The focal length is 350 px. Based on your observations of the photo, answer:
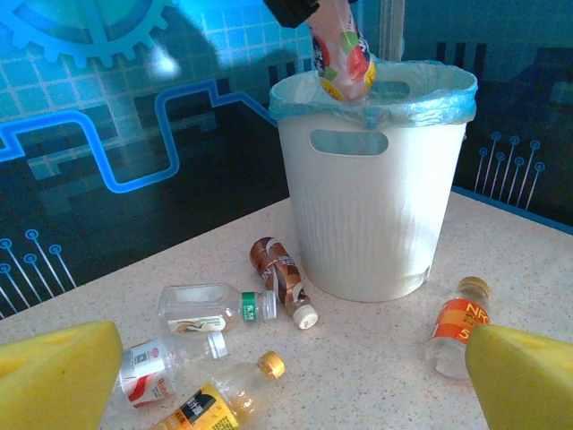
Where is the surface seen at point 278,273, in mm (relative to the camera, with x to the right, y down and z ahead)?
(-11, 89, 527)

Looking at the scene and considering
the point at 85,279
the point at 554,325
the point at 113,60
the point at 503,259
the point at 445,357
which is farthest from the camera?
the point at 85,279

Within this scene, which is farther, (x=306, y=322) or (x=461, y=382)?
(x=306, y=322)

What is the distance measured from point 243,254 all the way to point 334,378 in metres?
0.30

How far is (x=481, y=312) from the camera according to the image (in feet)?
1.39

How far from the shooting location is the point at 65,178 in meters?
0.55

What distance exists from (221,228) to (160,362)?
1.220ft

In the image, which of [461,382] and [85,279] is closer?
[461,382]

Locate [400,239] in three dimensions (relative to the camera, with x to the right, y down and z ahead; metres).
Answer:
(0.149, 0.033, 0.456)

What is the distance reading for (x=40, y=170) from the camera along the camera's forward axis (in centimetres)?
52.8

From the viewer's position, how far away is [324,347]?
0.47 metres

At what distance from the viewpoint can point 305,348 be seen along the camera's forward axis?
46.7 cm

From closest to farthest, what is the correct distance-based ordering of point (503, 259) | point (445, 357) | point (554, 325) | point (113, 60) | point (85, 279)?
point (445, 357), point (554, 325), point (113, 60), point (503, 259), point (85, 279)

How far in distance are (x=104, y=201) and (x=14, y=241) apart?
142mm

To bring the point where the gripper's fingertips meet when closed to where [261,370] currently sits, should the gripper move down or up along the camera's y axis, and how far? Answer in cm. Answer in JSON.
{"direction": "down", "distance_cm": 14.7}

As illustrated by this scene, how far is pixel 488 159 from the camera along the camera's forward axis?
73.5 centimetres

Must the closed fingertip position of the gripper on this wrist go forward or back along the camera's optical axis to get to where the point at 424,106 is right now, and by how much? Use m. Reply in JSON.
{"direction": "forward", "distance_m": 0.263}

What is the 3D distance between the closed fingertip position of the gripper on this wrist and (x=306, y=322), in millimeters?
409

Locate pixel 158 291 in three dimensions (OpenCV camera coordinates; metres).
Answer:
(-0.219, 0.132, 0.594)

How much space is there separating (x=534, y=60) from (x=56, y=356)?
0.78 m

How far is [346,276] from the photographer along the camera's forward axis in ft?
1.65

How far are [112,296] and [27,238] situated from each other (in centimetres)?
16.0

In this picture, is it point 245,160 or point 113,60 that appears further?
point 245,160

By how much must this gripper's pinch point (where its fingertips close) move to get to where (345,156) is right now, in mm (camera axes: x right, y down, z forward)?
(65, -100, 303)

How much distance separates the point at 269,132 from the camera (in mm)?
738

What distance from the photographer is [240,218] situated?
773 millimetres

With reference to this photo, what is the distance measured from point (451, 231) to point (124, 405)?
23.34 inches
